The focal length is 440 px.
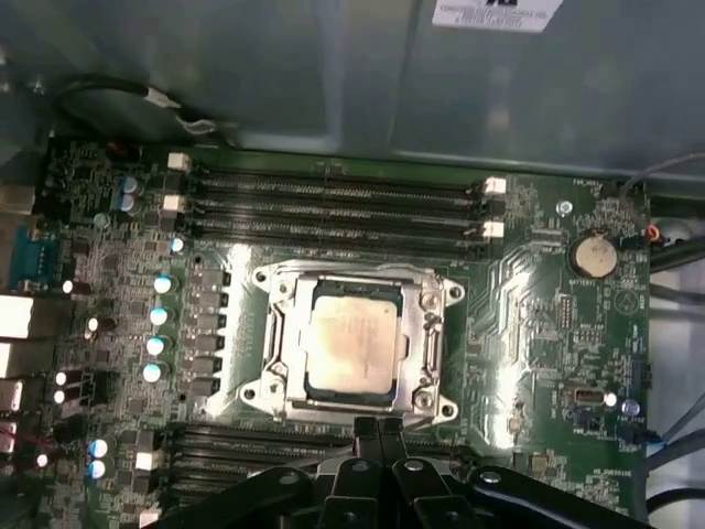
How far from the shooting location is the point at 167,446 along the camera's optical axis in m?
0.20

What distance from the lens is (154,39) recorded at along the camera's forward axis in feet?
0.46

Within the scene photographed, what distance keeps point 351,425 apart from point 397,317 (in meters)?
0.06

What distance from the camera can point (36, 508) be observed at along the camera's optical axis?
20.1cm

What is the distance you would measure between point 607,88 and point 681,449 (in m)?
0.14

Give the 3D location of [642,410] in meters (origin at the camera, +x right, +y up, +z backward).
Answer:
(0.139, -0.067, -0.206)

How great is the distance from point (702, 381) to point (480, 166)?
0.16 meters

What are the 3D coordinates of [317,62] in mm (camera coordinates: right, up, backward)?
(-11, 68, -143)

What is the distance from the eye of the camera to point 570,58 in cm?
12.8

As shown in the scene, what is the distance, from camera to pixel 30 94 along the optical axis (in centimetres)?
16.7

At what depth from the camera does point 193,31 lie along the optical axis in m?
0.13

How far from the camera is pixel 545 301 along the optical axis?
0.21m

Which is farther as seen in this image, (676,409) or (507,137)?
(676,409)

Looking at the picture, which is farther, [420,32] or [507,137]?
[507,137]

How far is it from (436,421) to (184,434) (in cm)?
11.7

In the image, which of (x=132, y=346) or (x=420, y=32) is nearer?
(x=420, y=32)

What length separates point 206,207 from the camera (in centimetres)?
21.2
